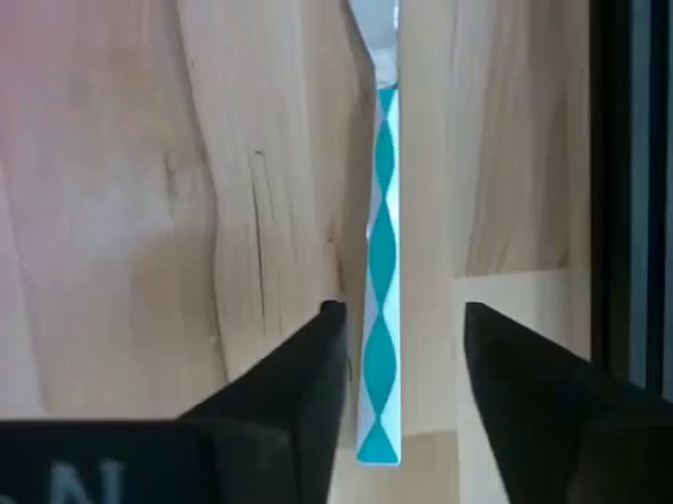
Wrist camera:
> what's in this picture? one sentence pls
A utensil with a teal and white patterned handle and a metal upper part lies on a light wood surface, with two black gripper fingers reaching in from the bottom.
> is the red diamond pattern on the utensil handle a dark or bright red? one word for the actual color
Teal
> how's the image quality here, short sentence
It's a bit soft and low-res, but bright enough to make out the utensil clearly.
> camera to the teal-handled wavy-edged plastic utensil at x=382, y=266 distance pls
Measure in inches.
Roughly 5.7 inches.
